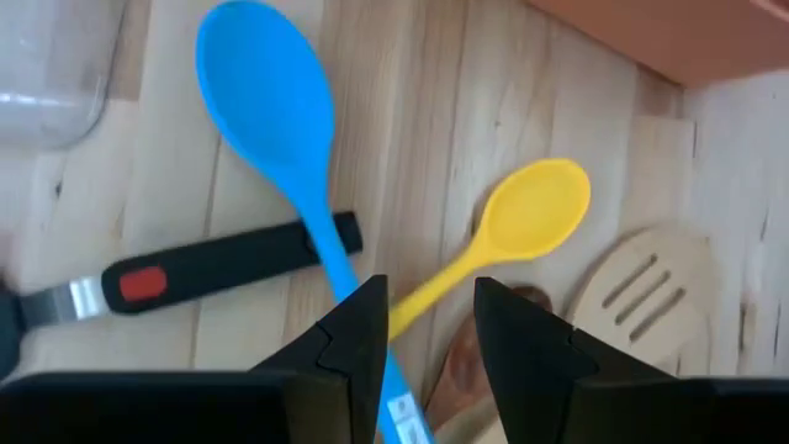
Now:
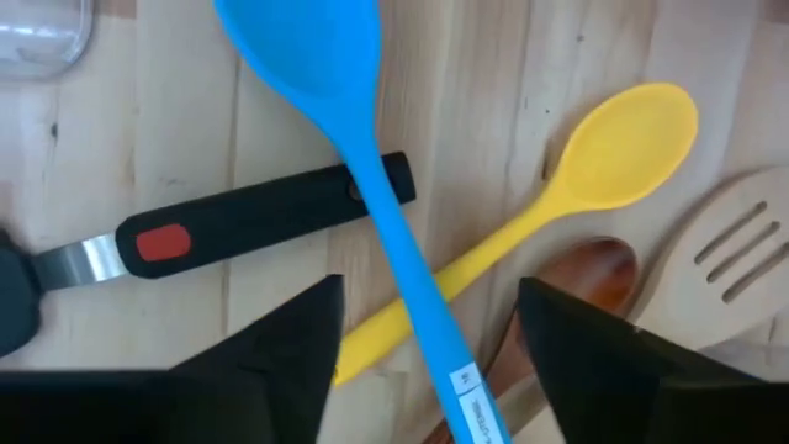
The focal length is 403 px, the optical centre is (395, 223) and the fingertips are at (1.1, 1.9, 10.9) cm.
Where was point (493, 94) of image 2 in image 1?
[429, 166]
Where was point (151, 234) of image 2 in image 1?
[132, 276]
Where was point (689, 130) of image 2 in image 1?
[584, 195]
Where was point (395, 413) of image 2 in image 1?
out of view
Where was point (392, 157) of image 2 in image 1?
[342, 214]
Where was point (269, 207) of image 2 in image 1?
[237, 254]
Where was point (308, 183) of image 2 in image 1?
[272, 234]
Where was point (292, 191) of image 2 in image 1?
[257, 241]
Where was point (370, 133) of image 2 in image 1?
[322, 194]
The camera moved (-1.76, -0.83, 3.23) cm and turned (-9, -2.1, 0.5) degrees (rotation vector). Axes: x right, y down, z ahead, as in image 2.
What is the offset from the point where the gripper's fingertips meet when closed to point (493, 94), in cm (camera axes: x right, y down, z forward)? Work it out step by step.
Match in image 1: (429, 166)
Lens distortion: small
Corrected for the turn = (429, 166) rotated by (9, 2.1, -0.5) degrees = (445, 99)
Parallax in x = 445 − 493 = -48 px
Pixels from centre = 445 − 395 = 50 px
Depth = (focal length × move right − pixels from centre × move ahead) ÷ parallax = (403 × (-1.76) − 50 × 3.23) ÷ (-48) = (-709.28 − 161.5) ÷ (-48) = -870.78 ÷ (-48) = 18.1 cm
Right of the camera = (x − centre x) × depth ÷ focal length = (493 − 395) × 18.1 ÷ 403 = 4.4 cm
Down from the camera = (y − centre y) × depth ÷ focal length = (94 − 223) × 18.1 ÷ 403 = -5.8 cm
From the fingertips = (right, down, depth) − fingertips = (4.4, -5.8, 18.1) − (1.1, 1.9, 10.9) = (3.3, -7.7, 7.2) cm
Is that point where the fingertips would close? no
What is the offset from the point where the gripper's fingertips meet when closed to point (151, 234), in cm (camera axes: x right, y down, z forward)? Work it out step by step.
Match in image 1: (132, 276)
Lens distortion: small
Corrected for the turn = (132, 276) rotated by (9, 2.1, -0.5) degrees = (155, 214)
Parallax in y = 214 − 234 = -20 px
Pixels from centre = 214 − 223 = -9 px
Depth = (focal length × move down − pixels from centre × move ahead) ÷ parallax = (403 × (-0.83) − (-9) × 3.23) ÷ (-20) = (-334.49 − (-29.07)) ÷ (-20) = -305.42 ÷ (-20) = 15.3 cm
Right of the camera = (x − centre x) × depth ÷ focal length = (151 − 395) × 15.3 ÷ 403 = -9.3 cm
Down from the camera = (y − centre y) × depth ÷ focal length = (234 − 223) × 15.3 ÷ 403 = 0.4 cm
From the fingertips = (right, down, depth) − fingertips = (-9.3, 0.4, 15.3) − (1.1, 1.9, 10.9) = (-10.4, -1.5, 4.4) cm
Is that point where the fingertips would close? no
